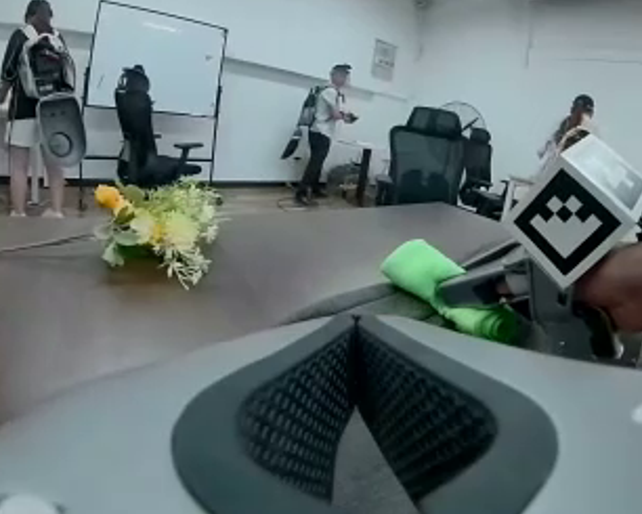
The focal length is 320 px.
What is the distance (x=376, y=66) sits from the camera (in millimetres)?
3654

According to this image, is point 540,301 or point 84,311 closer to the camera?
point 540,301

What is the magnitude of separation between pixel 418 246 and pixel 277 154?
3460mm

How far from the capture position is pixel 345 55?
131.78 inches

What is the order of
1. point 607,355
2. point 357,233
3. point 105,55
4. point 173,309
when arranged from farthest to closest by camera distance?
point 105,55 > point 357,233 > point 173,309 > point 607,355

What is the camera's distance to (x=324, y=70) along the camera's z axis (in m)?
3.305

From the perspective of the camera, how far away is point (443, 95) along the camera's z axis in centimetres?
372.4

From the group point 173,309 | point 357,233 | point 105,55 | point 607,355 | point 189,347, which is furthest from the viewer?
point 105,55

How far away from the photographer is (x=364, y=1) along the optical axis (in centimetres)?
310.2

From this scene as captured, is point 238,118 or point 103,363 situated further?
point 238,118

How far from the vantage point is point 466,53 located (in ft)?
10.823

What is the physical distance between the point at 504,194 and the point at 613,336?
304.1 cm

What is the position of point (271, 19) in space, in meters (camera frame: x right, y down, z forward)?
(-0.581, -2.459, 2.709)

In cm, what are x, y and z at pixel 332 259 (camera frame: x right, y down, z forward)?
(1.9, 0.4, 53.8)

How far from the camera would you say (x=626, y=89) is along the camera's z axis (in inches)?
78.43

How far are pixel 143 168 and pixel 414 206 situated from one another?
1.936 metres

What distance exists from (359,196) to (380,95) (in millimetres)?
1587

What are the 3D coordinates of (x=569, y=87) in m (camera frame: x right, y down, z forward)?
(2.677, -1.657, 2.444)

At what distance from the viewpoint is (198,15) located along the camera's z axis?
2.357 meters

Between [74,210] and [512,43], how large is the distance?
15.874ft

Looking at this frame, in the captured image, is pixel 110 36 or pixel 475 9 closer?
pixel 110 36

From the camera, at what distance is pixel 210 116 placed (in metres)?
2.718

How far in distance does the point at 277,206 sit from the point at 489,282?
299.4 cm
